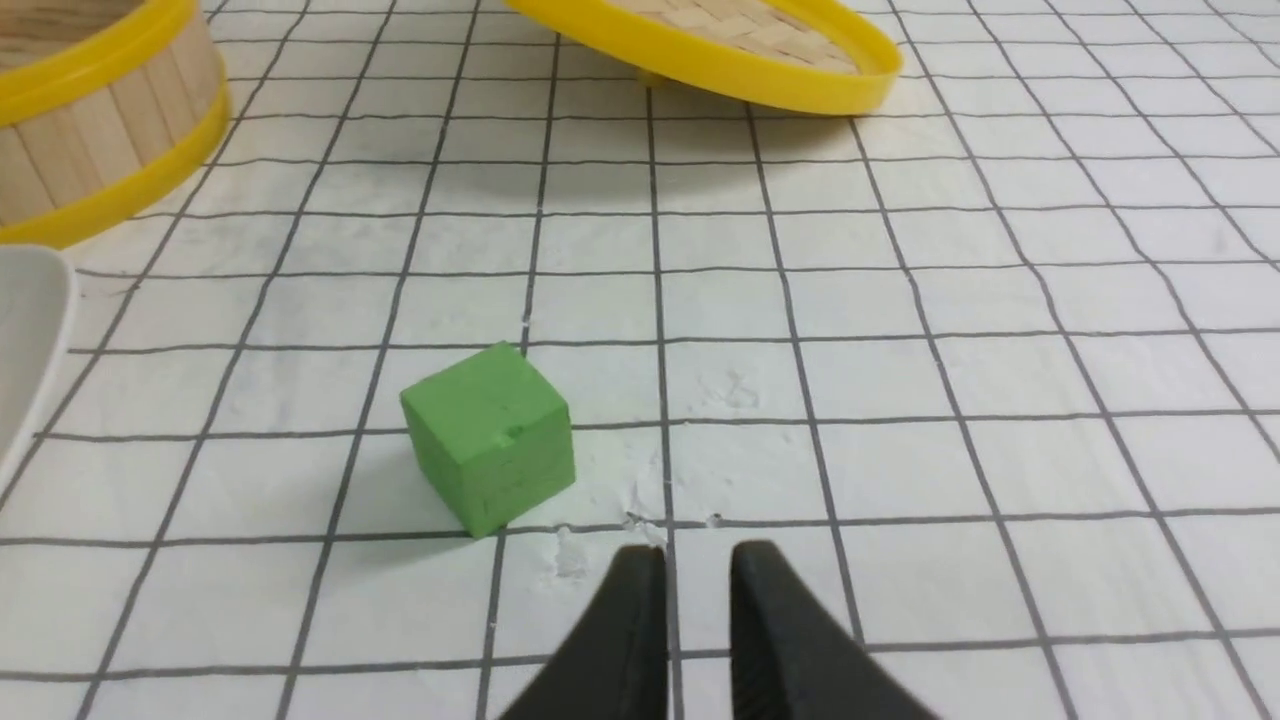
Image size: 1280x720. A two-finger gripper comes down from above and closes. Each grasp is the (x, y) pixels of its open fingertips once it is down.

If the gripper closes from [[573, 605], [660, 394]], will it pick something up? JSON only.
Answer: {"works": false, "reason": "slips"}

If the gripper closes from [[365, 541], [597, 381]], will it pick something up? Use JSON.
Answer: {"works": true}

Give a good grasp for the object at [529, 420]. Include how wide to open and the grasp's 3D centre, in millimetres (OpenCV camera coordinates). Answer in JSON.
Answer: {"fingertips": [[405, 509], [578, 415]], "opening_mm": 58, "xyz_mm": [-47, 24, 264]}

